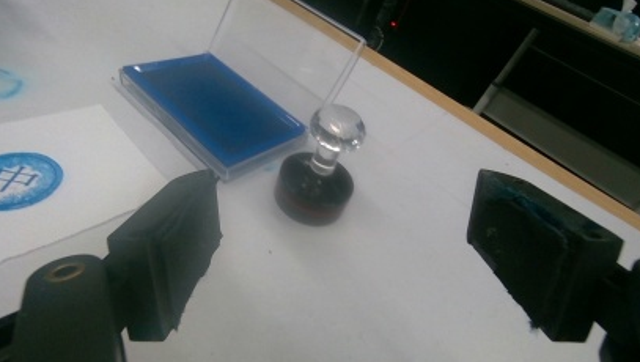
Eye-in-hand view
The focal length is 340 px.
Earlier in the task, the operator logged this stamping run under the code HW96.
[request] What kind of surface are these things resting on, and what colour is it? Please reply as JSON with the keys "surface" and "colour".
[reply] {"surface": "table", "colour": "white"}
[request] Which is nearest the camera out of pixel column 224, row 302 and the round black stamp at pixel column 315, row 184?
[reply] Pixel column 224, row 302
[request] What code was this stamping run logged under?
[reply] The stamping run was logged under the code HW96.
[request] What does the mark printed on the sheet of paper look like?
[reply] It is a round blue ink print with a pale crisscross line design inside it.
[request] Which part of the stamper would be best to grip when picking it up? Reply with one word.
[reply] Handle
